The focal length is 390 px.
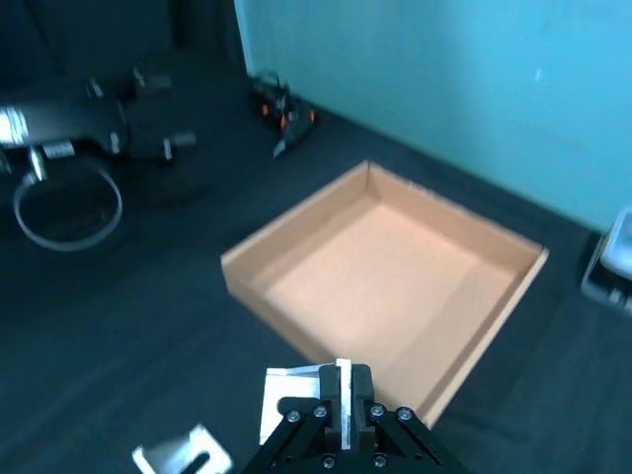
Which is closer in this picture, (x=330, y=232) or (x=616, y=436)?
(x=616, y=436)

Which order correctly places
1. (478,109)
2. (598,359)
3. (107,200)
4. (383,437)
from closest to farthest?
(383,437)
(598,359)
(107,200)
(478,109)

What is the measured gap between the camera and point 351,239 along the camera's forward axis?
396 mm

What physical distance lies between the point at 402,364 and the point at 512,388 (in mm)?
82

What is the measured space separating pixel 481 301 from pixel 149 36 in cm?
80.5

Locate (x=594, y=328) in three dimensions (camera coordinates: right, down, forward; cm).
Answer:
(23.9, 7.7, 32.9)

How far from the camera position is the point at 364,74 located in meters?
0.85

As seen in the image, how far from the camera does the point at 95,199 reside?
16.98 inches

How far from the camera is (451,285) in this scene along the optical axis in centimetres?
35.7

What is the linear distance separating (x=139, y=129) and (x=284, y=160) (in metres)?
0.22

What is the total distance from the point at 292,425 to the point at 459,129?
748mm

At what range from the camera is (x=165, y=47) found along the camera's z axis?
77.9cm

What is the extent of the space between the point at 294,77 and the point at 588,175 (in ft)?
2.30

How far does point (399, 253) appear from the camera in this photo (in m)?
0.38

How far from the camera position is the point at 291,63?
990 mm

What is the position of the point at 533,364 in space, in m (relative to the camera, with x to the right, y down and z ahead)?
(0.172, 0.100, 0.304)

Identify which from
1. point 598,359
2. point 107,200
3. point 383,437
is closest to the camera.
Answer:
point 383,437

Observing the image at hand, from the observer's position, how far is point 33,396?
0.911 ft

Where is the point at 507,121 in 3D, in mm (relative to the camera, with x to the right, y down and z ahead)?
(340, -206, 686)

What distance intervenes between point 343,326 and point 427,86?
0.60 meters

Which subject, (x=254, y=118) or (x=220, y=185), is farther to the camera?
(x=254, y=118)

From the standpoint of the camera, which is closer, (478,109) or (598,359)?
(598,359)

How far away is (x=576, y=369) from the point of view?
30.1 cm
